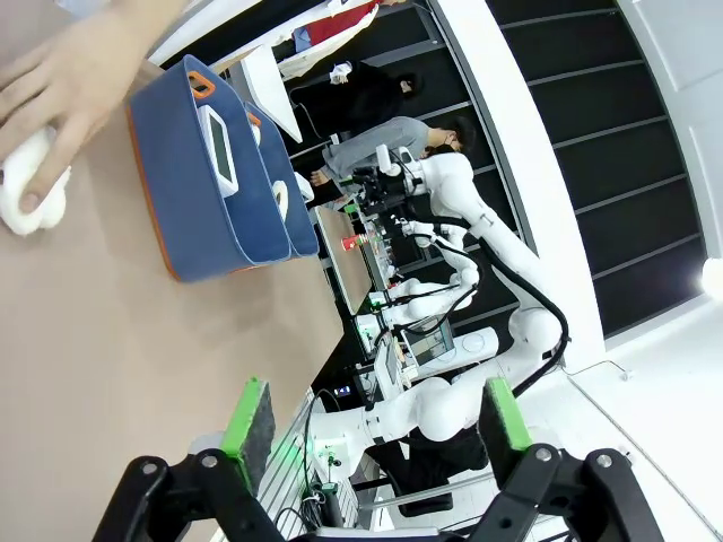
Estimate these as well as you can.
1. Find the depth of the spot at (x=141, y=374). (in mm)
329
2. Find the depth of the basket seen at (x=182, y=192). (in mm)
414
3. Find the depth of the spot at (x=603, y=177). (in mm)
3923
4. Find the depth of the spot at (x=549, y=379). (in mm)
4150
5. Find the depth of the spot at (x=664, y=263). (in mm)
3949
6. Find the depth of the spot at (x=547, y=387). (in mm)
4023
